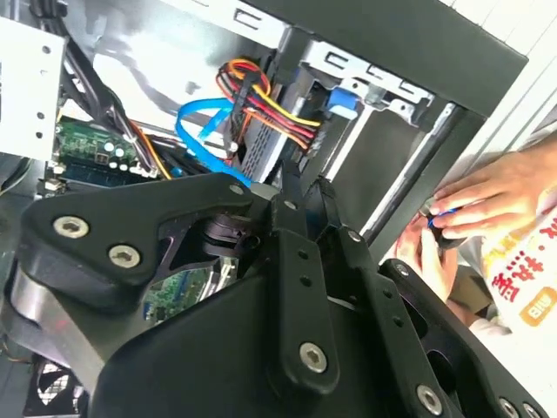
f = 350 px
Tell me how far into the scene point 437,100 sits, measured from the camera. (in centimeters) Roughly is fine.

19 centimeters

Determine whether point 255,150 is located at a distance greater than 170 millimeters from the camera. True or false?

True

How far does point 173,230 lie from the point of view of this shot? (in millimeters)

90 millimeters

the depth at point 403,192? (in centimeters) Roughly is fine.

22 centimeters

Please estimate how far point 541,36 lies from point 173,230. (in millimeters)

468 millimeters

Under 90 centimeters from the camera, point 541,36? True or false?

True

